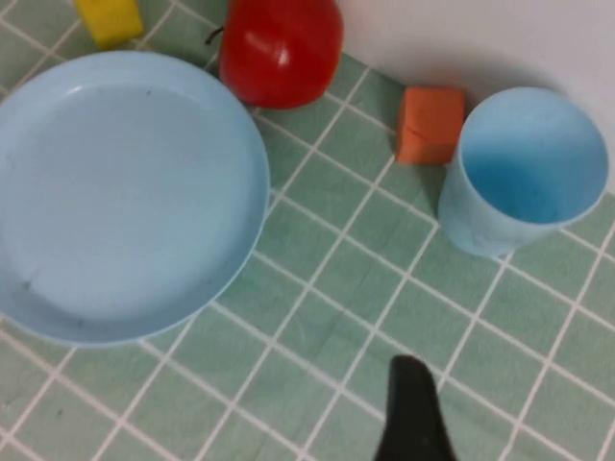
camera depth of pixel column 206, row 419 ... 13.6 inches.
distance camera to pixel column 351, row 127 ... 16.5 inches.
pixel column 355, row 29 depth (from camera) ... 15.8 inches.
pixel column 291, row 376 depth value ... 14.0 inches.
depth to pixel column 56, row 323 ... 14.1 inches.
depth at pixel column 221, row 304 ... 14.5 inches.
